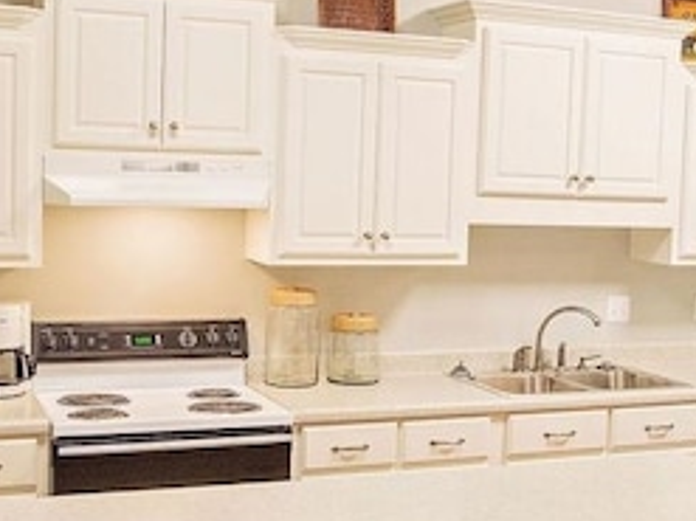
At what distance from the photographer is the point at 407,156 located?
4.11 metres

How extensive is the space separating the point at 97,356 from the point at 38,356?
186 millimetres

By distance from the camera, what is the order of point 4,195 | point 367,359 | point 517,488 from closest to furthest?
point 517,488 → point 4,195 → point 367,359

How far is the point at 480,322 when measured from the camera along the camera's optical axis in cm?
466

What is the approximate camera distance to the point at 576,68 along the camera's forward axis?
4297mm

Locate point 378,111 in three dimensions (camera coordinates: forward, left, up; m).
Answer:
(4.06, -0.11, 0.50)

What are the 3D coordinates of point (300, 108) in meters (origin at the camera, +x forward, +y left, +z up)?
(3.97, 0.15, 0.49)

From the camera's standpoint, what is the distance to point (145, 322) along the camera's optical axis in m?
4.15

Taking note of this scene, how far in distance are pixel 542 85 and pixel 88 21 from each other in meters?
1.56

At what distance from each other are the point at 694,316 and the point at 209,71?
238 cm

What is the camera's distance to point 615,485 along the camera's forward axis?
8.86 ft

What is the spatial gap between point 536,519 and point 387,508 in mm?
308

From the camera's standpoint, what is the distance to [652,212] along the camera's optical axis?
14.8 feet

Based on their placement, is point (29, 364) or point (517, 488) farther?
point (29, 364)

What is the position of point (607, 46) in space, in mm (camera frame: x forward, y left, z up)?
(4340, -937, 773)

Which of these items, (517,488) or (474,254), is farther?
(474,254)

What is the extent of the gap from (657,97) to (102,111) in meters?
2.02

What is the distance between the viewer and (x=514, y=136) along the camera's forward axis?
4.24m

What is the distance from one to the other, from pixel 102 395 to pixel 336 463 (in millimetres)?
774

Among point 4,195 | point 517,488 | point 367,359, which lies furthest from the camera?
point 367,359

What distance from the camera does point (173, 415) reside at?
144 inches

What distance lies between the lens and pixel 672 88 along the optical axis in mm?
4473
